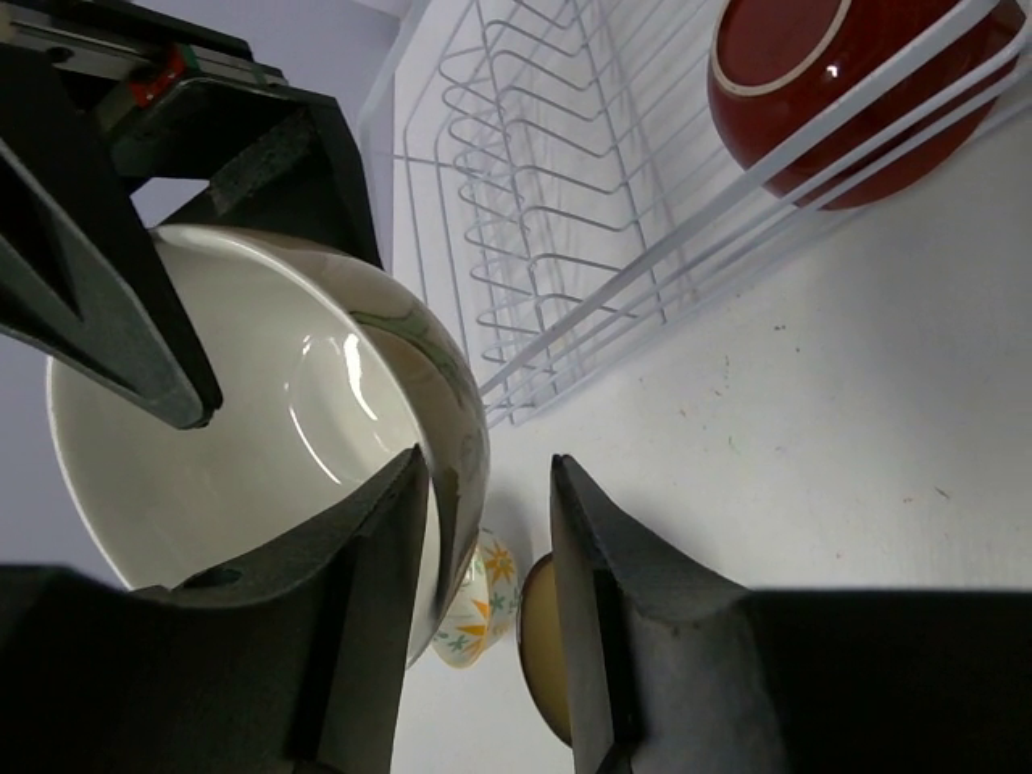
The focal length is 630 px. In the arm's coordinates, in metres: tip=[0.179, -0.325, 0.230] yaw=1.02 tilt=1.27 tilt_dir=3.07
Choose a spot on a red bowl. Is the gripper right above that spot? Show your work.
Red bowl: pixel (786, 57)
Going straight down, the gripper lands at: (488, 466)
Error right in the picture ≈ 0.005 m
Error up in the picture ≈ 0.154 m
Picture right, in the arm's axes = (cos(yaw), sin(yaw)) = (cos(1.02), sin(1.02)) = (0.523, 0.852)
Picture up, in the arm's axes = (-sin(yaw), cos(yaw)) = (-0.852, 0.523)
Move = error right * picture right + error up * picture up = 0.005 * (0.523, 0.852) + 0.154 * (-0.852, 0.523) = (-0.129, 0.085) m
Target = tip + move = (0.179, -0.325) + (-0.129, 0.085) = (0.050, -0.240) m
Length of the move = sqrt((-0.129)^2 + 0.085^2) = 0.154 m
Lined up (within 0.02 m)? 0.154 >= 0.02, so no
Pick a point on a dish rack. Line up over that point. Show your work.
Dish rack: pixel (536, 233)
Going straight down, the gripper lands at: (488, 466)
Error right in the picture ≈ -0.278 m, after correcting for the viewing angle (in raw pixels, the point is right of the landing spot)
Error up in the picture ≈ 0.197 m
Picture right, in the arm's axes = (cos(yaw), sin(yaw)) = (cos(1.02), sin(1.02)) = (0.523, 0.852)
Picture up, in the arm's axes = (-sin(yaw), cos(yaw)) = (-0.852, 0.523)
Move = error right * picture right + error up * picture up = -0.278 * (0.523, 0.852) + 0.197 * (-0.852, 0.523) = (-0.313, -0.134) m
Target = tip + move = (0.179, -0.325) + (-0.313, -0.134) = (-0.134, -0.459) m
Length of the move = sqrt((-0.313)^2 + (-0.134)^2) = 0.340 m
Lined up before the move (within 0.02 m)? 0.340 >= 0.02, so no
